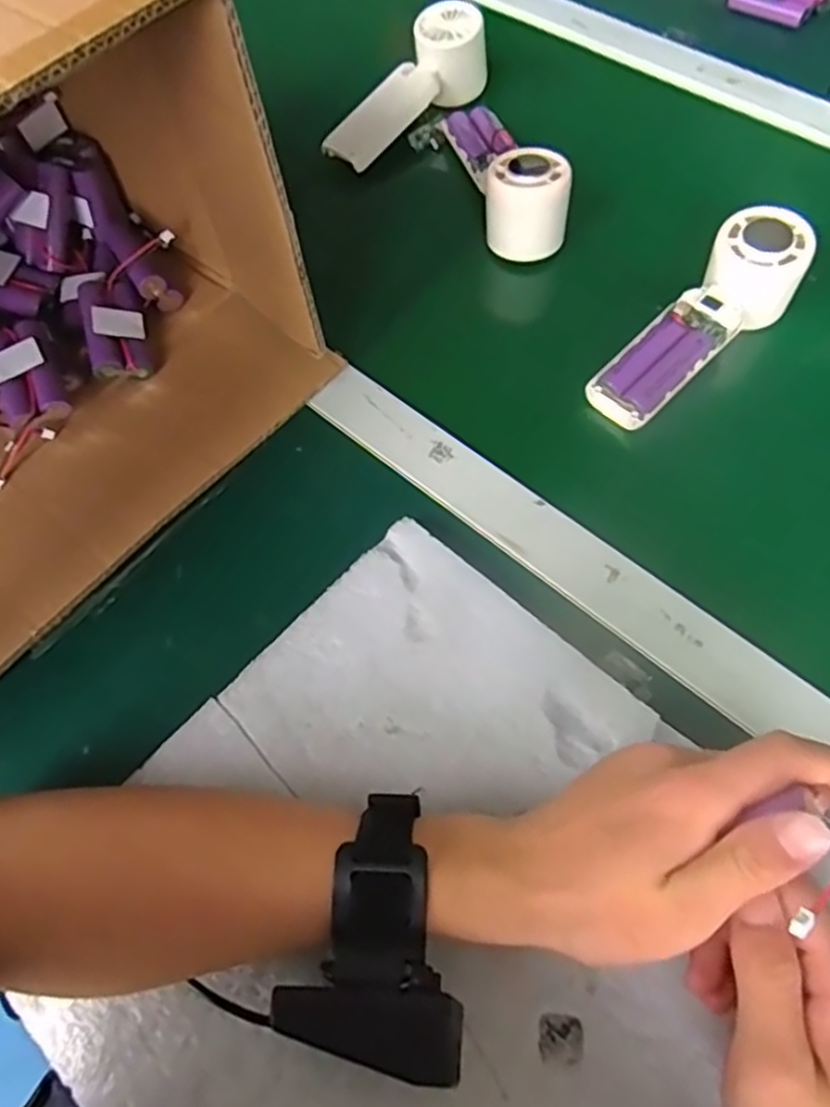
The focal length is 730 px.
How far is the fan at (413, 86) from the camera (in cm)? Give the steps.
Edges: (480, 10), (358, 173)
Actual size ≈ 16.4 cm
Apparent size = √((480 − 358)² + (173 − 10)²) = 204 px
Distance = focal length × actual size / apparent size = 730 × 16.4 / 204 = 58.7 cm
